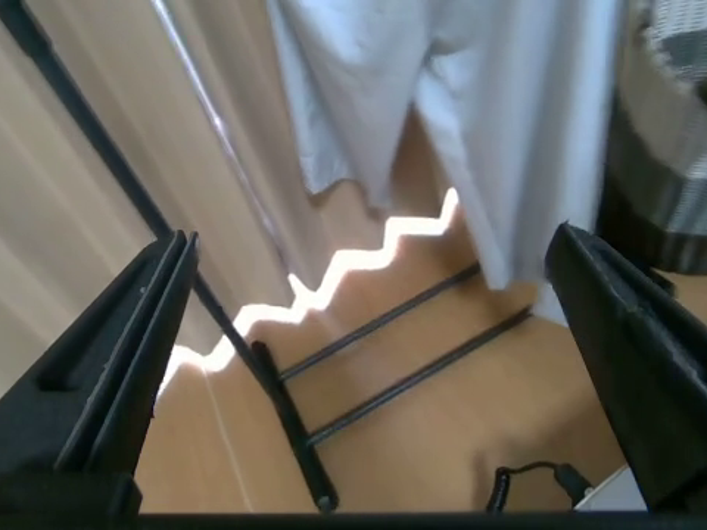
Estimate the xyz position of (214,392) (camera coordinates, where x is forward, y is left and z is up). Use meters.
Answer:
(1.026, 0.302, -0.276)

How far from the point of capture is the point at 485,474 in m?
0.786

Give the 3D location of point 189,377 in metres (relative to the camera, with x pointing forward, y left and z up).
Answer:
(1.068, 0.372, -0.255)

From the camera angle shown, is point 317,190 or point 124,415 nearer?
point 124,415

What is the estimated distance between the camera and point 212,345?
1080 mm

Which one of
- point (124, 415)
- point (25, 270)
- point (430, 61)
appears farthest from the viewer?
point (25, 270)

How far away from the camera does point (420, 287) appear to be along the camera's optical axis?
42.11 inches

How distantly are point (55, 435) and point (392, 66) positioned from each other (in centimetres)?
61.2

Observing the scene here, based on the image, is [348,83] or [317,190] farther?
[317,190]

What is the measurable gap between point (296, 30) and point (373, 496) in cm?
73.1

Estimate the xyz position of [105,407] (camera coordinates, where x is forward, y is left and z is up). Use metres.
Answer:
(0.092, 0.049, -0.028)

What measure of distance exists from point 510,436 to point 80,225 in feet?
2.678

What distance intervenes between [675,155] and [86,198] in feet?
3.029

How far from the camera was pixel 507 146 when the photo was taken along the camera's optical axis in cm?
61.3

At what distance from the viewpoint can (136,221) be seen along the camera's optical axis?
2.684 ft

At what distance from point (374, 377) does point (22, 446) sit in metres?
0.897

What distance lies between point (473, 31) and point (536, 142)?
14.9 centimetres

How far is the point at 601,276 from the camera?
5.44 inches

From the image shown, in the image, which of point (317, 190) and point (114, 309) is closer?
point (114, 309)

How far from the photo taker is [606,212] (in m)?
0.978

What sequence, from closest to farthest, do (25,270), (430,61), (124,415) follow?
(124,415)
(430,61)
(25,270)

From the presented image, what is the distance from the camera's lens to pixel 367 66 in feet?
2.042

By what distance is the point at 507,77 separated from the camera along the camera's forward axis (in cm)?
55.8
